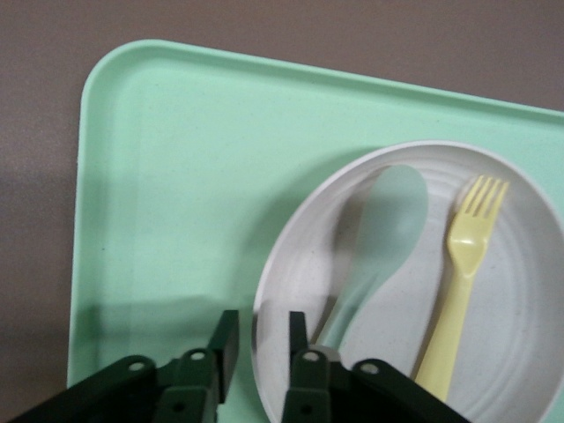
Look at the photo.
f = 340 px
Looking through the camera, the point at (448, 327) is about 202 mm away.
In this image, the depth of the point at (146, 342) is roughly 176 mm.
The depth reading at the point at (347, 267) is 190 mm.
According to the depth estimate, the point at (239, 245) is 183 mm from the camera.
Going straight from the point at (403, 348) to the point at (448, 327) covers 29 mm.
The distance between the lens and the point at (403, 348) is 204 mm.
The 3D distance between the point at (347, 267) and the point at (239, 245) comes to 61 mm.
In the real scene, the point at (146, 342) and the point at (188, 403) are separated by 98 mm, point to point.
